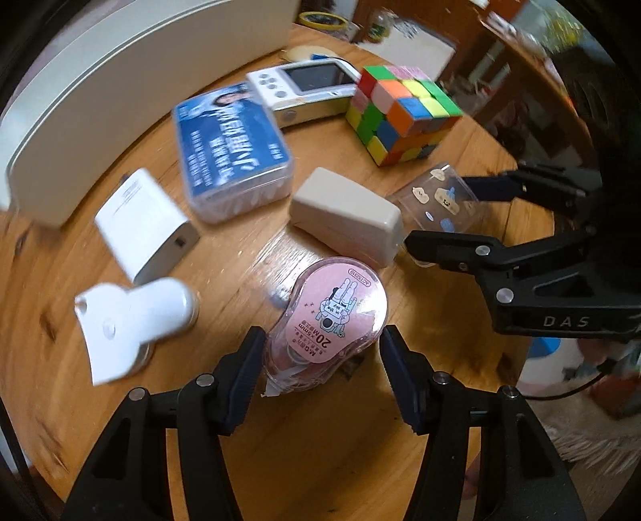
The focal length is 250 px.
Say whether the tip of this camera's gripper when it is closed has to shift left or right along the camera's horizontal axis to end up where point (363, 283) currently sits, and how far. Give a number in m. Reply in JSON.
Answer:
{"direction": "right", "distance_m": 0.019}

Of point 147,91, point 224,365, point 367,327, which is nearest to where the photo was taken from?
point 224,365

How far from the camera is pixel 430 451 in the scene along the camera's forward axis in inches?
1.78

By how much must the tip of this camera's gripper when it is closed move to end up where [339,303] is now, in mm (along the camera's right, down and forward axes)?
(8, -20, -29)

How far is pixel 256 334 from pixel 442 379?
3.00 inches

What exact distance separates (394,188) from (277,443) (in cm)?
19.9

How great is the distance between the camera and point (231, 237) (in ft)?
0.50

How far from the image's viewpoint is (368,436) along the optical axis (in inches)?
5.32

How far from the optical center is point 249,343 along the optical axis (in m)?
0.10

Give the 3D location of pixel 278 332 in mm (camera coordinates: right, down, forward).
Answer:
(-19, 28, 103)

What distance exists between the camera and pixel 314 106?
160 mm

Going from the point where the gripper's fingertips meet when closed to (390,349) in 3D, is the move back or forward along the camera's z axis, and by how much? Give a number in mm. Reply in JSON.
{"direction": "back", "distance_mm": 34}

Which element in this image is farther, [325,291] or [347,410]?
[347,410]

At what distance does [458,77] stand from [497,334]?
1.29 meters

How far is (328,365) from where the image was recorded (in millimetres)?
101

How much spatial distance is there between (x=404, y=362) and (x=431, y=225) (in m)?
0.10

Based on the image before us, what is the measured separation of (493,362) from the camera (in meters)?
0.16

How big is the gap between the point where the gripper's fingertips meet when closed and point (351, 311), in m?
0.04

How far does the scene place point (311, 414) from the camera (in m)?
0.13

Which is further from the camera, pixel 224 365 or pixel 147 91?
pixel 147 91

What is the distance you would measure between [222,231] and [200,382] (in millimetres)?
108

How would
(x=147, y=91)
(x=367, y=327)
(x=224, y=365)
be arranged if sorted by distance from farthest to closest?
(x=147, y=91), (x=367, y=327), (x=224, y=365)

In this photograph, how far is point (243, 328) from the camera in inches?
5.53

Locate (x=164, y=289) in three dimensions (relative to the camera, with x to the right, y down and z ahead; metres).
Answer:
(-0.094, 0.012, 0.125)

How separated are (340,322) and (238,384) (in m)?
0.05

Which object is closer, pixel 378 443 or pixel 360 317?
pixel 360 317

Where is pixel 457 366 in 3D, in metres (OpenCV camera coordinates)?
(0.101, 0.073, 0.152)
